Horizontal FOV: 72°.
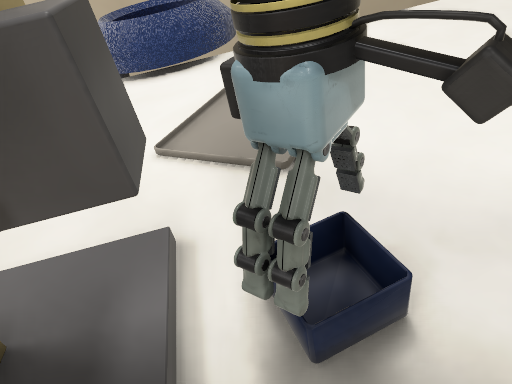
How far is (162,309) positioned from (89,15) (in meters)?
0.231

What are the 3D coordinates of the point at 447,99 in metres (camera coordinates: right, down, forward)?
(0.301, -0.145, 0.552)

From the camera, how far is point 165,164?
0.553 m

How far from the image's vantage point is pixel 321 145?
18.1 centimetres

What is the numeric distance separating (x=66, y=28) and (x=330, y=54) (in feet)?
0.352

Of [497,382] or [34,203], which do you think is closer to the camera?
[34,203]

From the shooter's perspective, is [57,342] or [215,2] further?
[215,2]

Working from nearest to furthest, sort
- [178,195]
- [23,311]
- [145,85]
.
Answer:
[23,311] → [178,195] → [145,85]

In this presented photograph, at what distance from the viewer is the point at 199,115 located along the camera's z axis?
66.8 cm

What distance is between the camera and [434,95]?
22.46 inches

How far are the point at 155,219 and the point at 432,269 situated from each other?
316 mm

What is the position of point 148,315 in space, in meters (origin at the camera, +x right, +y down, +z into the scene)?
(-0.092, 0.105, 0.300)

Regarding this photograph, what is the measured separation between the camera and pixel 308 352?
261mm

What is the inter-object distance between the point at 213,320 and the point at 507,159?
0.380 metres

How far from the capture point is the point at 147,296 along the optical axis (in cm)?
31.7

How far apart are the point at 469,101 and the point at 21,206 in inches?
7.71

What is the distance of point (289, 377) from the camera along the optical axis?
263mm

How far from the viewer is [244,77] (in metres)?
0.178

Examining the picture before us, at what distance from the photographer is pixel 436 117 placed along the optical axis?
51.6cm

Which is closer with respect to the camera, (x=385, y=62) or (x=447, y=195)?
(x=385, y=62)

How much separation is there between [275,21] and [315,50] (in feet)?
0.071

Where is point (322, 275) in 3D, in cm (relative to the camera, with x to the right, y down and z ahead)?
(6.2, 7.8, 32.7)

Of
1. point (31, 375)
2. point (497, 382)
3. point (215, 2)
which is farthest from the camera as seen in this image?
point (215, 2)
